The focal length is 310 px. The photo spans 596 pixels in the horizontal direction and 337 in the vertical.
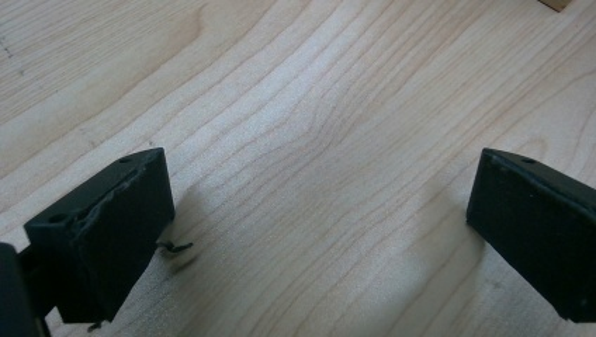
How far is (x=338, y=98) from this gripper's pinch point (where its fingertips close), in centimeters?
2.8

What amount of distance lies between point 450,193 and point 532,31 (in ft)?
0.280

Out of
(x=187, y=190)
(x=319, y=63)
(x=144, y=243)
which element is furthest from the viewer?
(x=319, y=63)

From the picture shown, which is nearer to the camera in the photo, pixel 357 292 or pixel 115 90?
pixel 357 292

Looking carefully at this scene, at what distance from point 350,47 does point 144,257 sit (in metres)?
0.103

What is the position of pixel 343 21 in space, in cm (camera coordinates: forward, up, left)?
(12.7, 6.1, -1.9)

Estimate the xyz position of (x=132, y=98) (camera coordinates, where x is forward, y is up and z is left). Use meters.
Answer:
(0.111, 0.026, 0.061)

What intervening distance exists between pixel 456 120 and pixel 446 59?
1.09 inches

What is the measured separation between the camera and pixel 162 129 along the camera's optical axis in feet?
0.349

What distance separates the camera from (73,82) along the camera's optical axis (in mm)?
114

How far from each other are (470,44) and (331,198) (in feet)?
0.289

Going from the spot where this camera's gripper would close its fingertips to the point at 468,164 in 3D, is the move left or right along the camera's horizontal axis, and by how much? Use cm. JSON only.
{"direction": "right", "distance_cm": 4.8}

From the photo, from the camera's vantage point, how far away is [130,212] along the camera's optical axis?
68 millimetres

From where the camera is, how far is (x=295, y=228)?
0.094 meters

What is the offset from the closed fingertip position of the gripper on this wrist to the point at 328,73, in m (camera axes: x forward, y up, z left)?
(0.005, 0.038, -0.002)

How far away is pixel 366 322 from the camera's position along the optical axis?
3.31 inches

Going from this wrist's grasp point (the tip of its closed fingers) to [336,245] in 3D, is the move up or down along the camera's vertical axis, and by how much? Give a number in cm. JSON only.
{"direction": "down", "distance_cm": 2.1}

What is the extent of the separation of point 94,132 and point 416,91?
0.117m

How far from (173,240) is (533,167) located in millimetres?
97

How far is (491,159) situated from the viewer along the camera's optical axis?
7.6cm

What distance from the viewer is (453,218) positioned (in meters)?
0.095

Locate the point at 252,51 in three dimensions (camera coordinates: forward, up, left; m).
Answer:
(0.120, 0.047, 0.018)

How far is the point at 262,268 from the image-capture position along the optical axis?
3.51 inches

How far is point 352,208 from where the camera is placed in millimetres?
96

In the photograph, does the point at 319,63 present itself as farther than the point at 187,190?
Yes

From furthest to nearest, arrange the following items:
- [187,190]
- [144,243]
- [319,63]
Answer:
[319,63]
[187,190]
[144,243]

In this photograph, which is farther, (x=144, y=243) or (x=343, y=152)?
(x=343, y=152)
